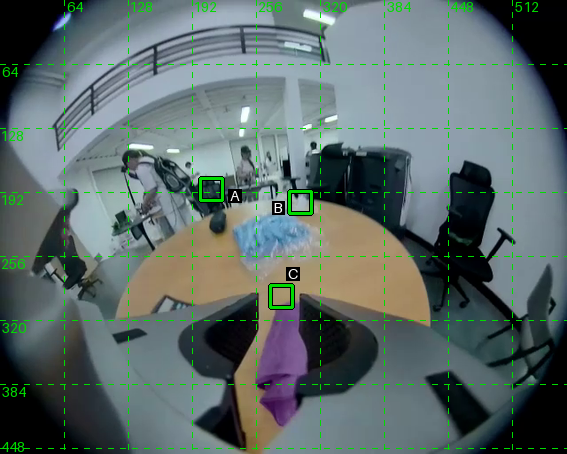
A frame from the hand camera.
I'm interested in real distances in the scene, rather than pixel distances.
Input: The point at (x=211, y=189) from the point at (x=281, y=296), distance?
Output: 288.1 cm.
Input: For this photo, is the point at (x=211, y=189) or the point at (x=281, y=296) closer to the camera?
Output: The point at (x=281, y=296).
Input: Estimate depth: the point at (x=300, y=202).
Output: 62.6 cm.
